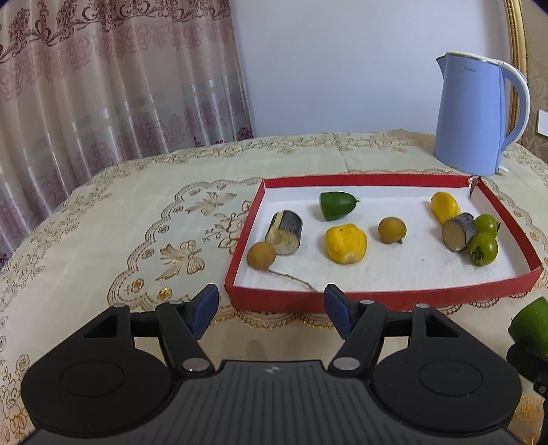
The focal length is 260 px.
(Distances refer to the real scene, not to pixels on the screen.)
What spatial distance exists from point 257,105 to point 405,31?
84.7 centimetres

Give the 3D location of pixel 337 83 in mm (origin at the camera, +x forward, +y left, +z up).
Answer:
(1022, -302, 665)

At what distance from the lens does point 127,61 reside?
0.702m

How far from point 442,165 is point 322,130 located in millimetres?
859

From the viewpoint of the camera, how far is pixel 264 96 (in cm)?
120.0

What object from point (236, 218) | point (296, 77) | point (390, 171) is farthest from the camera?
point (296, 77)

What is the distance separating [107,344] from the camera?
0.201 feet

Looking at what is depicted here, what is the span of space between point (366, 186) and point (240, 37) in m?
1.181

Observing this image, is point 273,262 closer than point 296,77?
Yes

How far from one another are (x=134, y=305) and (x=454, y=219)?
348mm

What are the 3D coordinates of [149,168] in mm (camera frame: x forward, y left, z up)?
(561, 296, 144)

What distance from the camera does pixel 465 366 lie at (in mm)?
47

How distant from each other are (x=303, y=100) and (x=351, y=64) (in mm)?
301

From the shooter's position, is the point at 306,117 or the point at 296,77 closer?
the point at 296,77

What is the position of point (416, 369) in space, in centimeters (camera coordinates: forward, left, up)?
(5.2, -3.8, -3.7)

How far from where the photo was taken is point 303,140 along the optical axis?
56.7 centimetres

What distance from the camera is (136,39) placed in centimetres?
65.6

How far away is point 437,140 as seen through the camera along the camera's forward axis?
1.385 ft

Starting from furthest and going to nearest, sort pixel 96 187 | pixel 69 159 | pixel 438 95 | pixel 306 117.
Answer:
1. pixel 306 117
2. pixel 438 95
3. pixel 69 159
4. pixel 96 187

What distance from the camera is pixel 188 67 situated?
37.28 inches

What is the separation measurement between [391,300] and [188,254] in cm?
22.0

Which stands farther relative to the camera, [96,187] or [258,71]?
[258,71]

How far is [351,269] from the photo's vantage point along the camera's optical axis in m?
0.236
